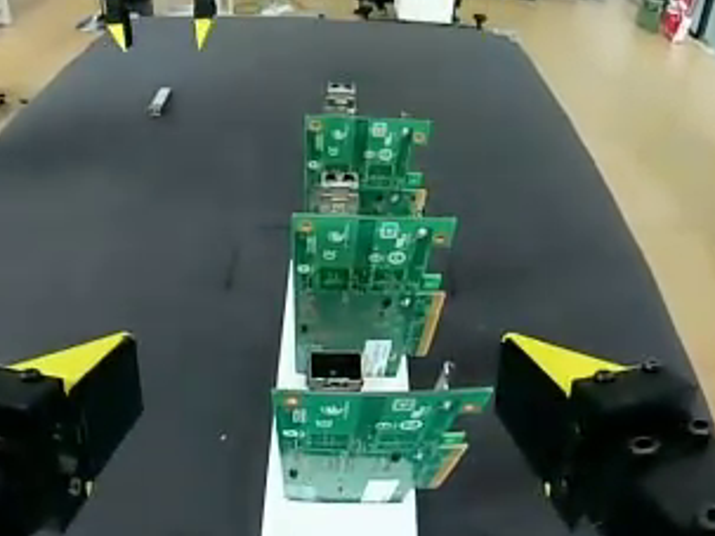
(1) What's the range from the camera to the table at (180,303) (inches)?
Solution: 13.3 in
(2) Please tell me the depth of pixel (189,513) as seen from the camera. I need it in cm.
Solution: 23.8 cm
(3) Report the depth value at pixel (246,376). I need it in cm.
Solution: 30.3 cm
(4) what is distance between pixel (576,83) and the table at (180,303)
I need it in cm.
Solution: 256.7 cm
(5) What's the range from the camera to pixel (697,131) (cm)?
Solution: 210.0 cm
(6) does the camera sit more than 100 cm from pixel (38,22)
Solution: yep
